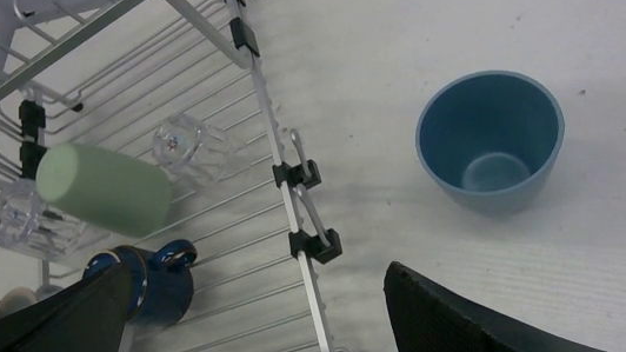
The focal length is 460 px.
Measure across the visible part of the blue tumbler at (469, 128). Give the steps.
Actual size ~ 7.9 cm
Endpoints: (425, 106), (551, 169)
Size in pixels = sqrt((551 - 425)**2 + (169 - 106)**2) = 141 px
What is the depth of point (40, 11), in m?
0.784
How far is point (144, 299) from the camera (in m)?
0.361
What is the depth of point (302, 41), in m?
0.478
